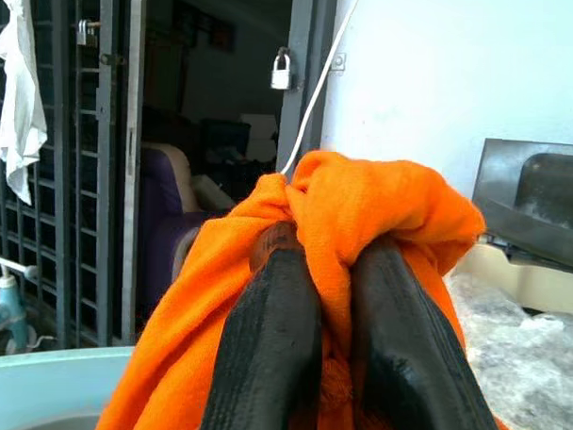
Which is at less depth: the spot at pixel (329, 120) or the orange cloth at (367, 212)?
orange cloth at (367, 212)
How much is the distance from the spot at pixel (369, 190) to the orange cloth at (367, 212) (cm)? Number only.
0.5
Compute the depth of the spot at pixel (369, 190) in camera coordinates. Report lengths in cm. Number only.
7.3
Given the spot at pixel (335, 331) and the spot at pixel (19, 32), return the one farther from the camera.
spot at pixel (19, 32)
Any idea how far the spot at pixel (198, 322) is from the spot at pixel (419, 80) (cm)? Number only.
81.3
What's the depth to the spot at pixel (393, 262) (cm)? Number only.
6.9
